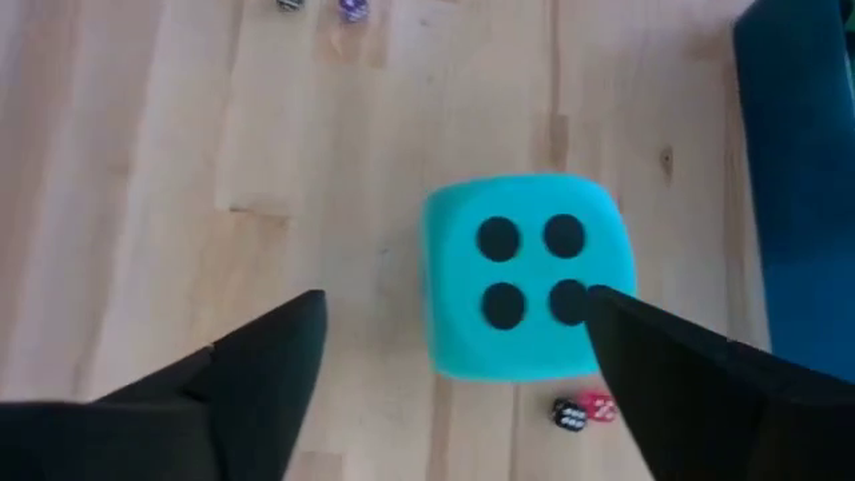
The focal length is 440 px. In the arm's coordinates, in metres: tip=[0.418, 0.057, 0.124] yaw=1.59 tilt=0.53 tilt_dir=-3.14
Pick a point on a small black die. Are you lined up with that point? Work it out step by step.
Small black die: at (568, 413)
Going straight down, the gripper lands at: (453, 312)
Error right in the image ≈ 0.064 m
Error up in the image ≈ -0.051 m
Image right, in the arm's axes = (cos(yaw), sin(yaw)) = (cos(1.59), sin(1.59)) = (-0.019, 1.000)
Image up, in the arm's axes = (-sin(yaw), cos(yaw)) = (-1.000, -0.019)
Move = error right × image right + error up × image up = 0.064 × (-0.019, 1.000) + (-0.051) × (-1.000, -0.019) = (0.050, 0.065) m
Target = tip + move = (0.418, 0.057) + (0.050, 0.065) = (0.468, 0.122) m
Length of the move = √(0.050² + 0.065²) = 0.082 m
Lined up (within 0.02 m)? 0.082 ≥ 0.02, so no
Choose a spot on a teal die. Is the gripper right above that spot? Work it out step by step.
Teal die: at (527, 238)
Going straight down, the gripper lands at: (453, 312)
Error right in the image ≈ 0.029 m
Error up in the image ≈ 0.027 m
Image right, in the arm's axes = (cos(yaw), sin(yaw)) = (cos(1.59), sin(1.59)) = (-0.019, 1.000)
Image up, in the arm's axes = (-sin(yaw), cos(yaw)) = (-1.000, -0.019)
Move = error right × image right + error up × image up = 0.029 × (-0.019, 1.000) + 0.027 × (-1.000, -0.019) = (-0.028, 0.028) m
Target = tip + move = (0.418, 0.057) + (-0.028, 0.028) = (0.390, 0.085) m
Length of the move = √((-0.028)² + 0.028²) = 0.040 m
Lined up (within 0.02 m)? 0.040 ≥ 0.02, so no
